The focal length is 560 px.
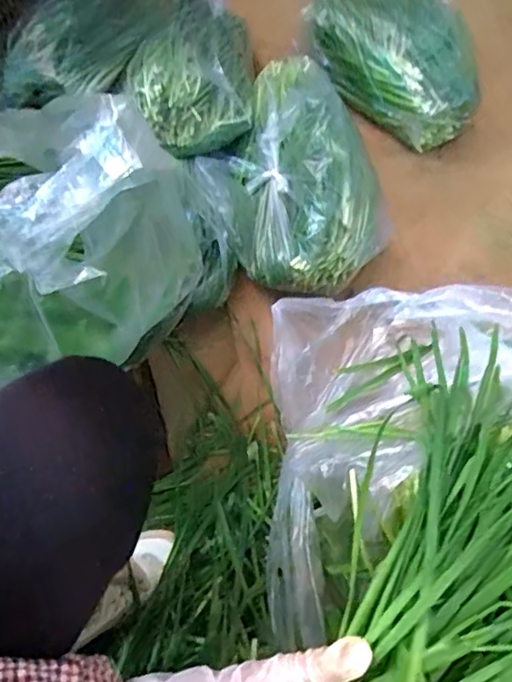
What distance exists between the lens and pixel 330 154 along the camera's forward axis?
0.824 meters

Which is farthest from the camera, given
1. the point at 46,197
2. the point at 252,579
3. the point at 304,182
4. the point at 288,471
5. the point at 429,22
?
the point at 429,22

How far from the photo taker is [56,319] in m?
0.381

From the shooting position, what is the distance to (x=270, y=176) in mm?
921

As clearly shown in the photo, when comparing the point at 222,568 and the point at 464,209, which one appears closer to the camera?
the point at 222,568

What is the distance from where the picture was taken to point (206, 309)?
2.946ft

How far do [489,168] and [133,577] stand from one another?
38.99 inches

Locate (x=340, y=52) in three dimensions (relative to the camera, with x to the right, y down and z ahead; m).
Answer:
(0.170, -0.584, 1.116)

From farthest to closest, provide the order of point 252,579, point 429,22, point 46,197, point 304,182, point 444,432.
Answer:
point 429,22 → point 304,182 → point 252,579 → point 444,432 → point 46,197

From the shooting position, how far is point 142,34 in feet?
3.470

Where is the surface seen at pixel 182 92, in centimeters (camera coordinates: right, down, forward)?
(-12.5, -42.1, 93.2)

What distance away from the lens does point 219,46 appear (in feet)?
3.538

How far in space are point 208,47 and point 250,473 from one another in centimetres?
82.3

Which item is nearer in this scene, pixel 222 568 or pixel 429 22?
pixel 222 568

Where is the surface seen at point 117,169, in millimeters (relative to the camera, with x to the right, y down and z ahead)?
(-63, -78, 251)

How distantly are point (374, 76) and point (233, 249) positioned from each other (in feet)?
1.535

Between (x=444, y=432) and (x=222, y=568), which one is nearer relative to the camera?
(x=444, y=432)

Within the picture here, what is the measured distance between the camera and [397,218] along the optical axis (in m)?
0.994

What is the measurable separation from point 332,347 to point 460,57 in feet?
2.176

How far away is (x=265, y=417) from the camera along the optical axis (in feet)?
2.677

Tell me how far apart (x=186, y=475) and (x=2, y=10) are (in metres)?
0.928

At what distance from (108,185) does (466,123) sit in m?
1.005

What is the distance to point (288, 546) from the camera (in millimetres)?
576
